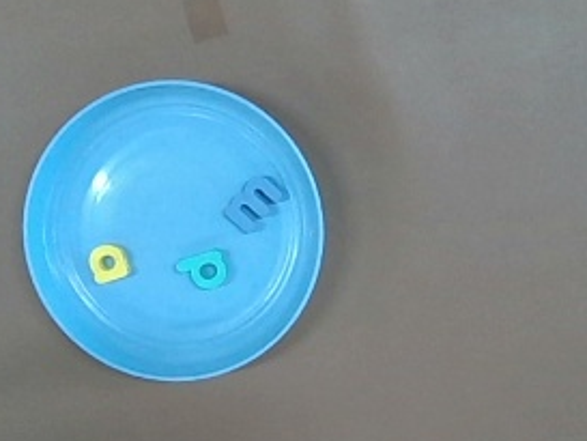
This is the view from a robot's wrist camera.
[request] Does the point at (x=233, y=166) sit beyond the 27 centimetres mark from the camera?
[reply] Yes.
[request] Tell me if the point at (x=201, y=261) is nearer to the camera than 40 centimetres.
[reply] No.
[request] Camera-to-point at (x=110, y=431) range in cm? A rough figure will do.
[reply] 58 centimetres.
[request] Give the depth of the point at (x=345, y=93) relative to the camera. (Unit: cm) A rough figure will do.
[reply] 56 centimetres.
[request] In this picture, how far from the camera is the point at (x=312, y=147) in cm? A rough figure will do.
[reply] 56 centimetres.
